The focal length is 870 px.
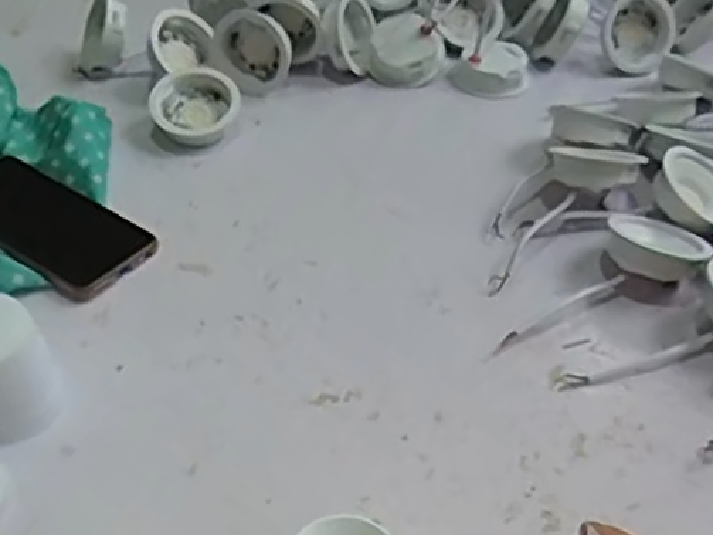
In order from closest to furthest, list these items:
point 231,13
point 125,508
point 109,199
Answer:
point 125,508 < point 109,199 < point 231,13

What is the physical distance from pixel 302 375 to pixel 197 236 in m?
0.159

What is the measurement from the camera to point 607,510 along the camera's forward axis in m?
0.475

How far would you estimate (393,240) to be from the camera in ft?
2.100

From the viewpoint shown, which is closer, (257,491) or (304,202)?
(257,491)

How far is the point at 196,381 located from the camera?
54.1 centimetres

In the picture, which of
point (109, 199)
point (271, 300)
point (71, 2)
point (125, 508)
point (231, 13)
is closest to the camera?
point (125, 508)

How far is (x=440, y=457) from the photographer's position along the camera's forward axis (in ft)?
1.642

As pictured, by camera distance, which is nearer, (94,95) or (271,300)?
(271,300)

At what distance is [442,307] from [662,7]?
409mm

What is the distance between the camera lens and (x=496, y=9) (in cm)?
85.1

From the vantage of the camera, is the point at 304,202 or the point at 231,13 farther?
the point at 231,13

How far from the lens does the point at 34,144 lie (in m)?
0.712

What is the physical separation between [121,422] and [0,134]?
29.7 centimetres

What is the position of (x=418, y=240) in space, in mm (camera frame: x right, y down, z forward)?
(46, -20, 643)

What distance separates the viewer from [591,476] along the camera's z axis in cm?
49.0

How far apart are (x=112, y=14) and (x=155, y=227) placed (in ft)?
0.782

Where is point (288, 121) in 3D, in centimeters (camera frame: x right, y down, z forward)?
(-5.7, -12.3, 75.0)

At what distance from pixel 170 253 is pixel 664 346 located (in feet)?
1.133

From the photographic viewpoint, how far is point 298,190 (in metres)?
0.678

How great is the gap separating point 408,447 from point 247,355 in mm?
122

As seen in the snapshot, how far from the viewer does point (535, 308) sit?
582 millimetres

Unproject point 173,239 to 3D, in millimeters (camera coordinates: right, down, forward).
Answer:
(-133, -20, 643)
